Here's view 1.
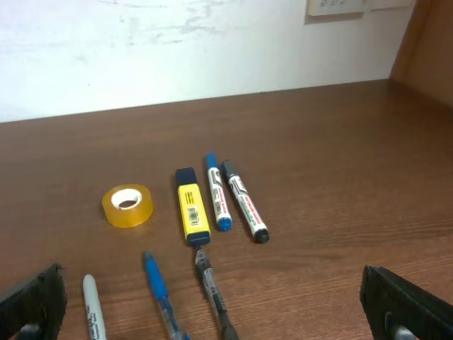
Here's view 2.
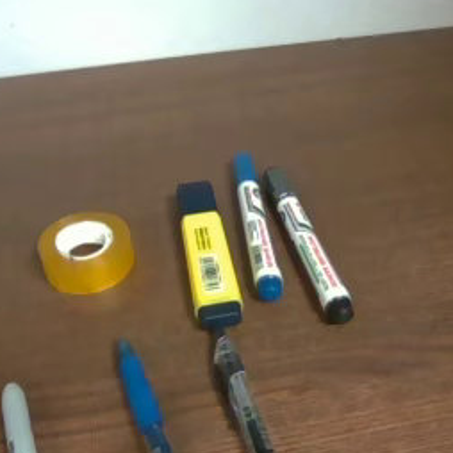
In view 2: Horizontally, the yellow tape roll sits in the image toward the left.
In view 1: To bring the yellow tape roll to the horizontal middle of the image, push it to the right.
